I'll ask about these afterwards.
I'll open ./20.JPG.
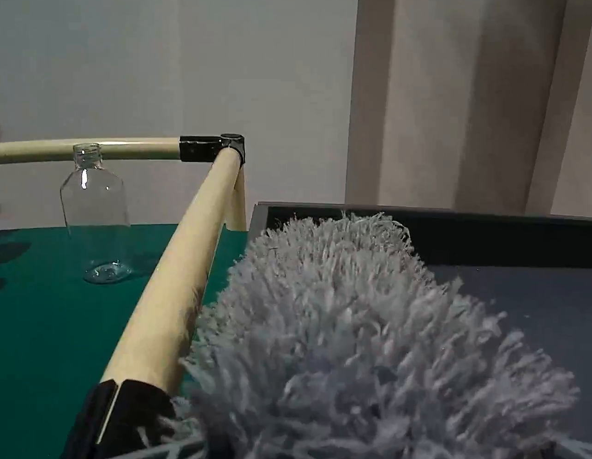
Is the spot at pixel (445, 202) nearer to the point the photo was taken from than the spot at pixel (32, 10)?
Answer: no
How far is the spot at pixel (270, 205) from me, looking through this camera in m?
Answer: approx. 0.39 m
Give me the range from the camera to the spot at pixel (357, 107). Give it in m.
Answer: approx. 1.63 m
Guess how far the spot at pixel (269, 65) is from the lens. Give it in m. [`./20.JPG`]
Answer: approx. 1.39 m
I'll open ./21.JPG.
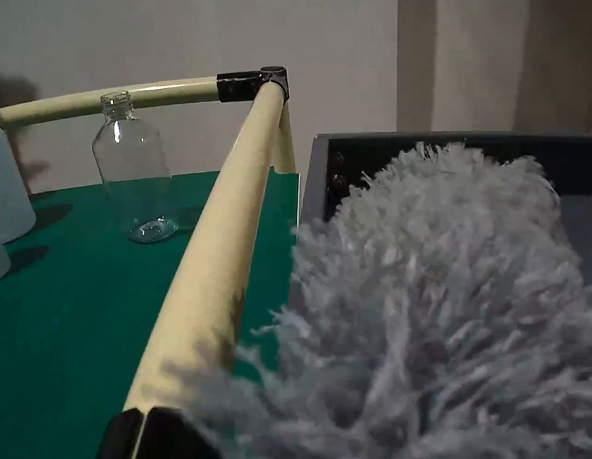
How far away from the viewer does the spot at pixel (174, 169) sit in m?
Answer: approx. 1.68 m
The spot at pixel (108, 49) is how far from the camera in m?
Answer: approx. 1.51 m
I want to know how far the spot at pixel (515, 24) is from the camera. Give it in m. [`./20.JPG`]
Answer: approx. 1.55 m
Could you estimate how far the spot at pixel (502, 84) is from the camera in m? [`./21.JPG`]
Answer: approx. 1.53 m
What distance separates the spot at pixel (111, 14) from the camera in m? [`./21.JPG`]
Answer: approx. 1.47 m
